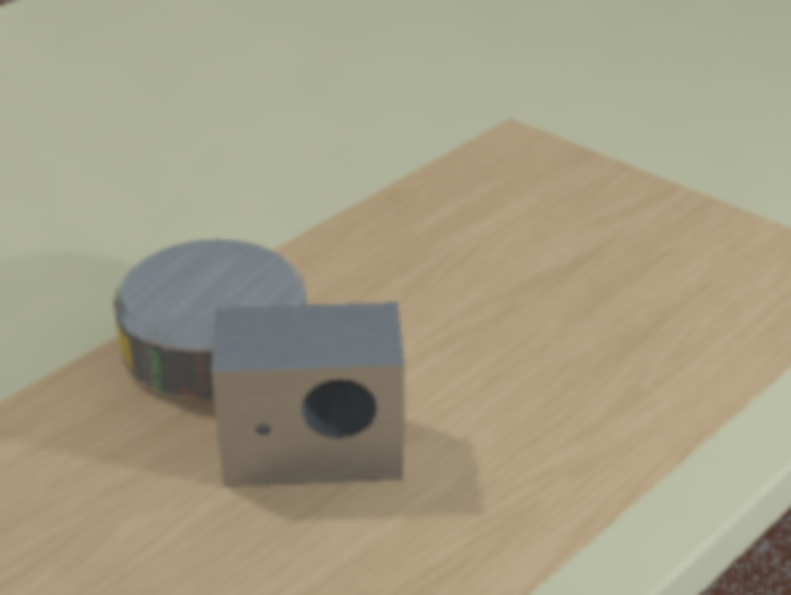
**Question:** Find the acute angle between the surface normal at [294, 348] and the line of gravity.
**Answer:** roughly 0°

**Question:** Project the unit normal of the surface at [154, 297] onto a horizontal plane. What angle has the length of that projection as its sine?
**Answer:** roughly 0°

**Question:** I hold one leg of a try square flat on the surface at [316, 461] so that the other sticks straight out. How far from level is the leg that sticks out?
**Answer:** roughly 0°

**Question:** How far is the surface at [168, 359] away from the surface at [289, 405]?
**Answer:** roughly 78 mm

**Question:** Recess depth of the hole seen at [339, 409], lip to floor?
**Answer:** roughly 33 mm

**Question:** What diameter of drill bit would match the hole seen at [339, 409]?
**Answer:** roughly 30 mm

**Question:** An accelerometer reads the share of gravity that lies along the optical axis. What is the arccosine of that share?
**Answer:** roughly 56°

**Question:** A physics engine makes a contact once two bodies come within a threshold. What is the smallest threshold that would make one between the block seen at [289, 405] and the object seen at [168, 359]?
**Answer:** roughly 11 mm

